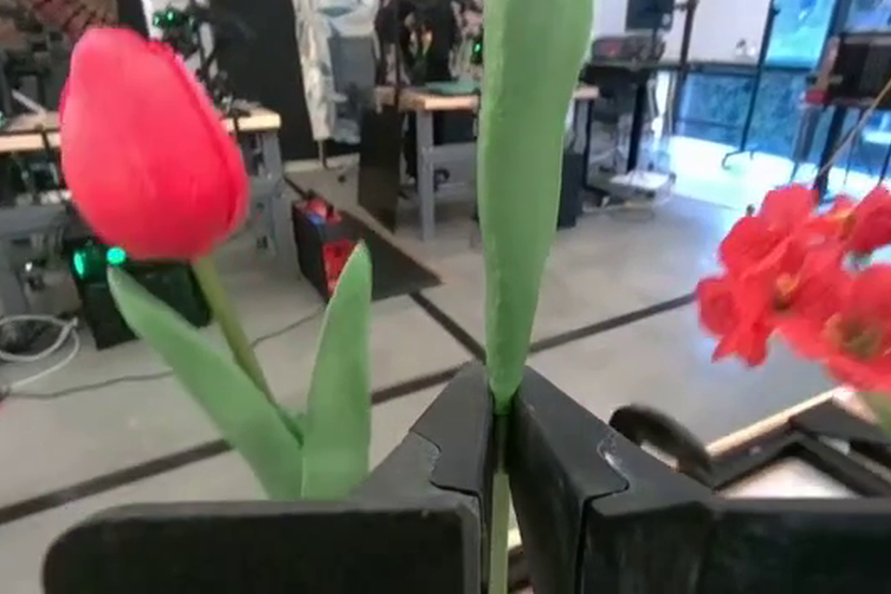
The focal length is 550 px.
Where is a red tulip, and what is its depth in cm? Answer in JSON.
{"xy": [157, 179], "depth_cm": 10.5}
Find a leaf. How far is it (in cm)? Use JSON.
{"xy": [246, 418], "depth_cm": 12.4}
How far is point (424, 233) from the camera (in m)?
3.275
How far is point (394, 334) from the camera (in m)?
2.335
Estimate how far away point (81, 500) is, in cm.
151.2
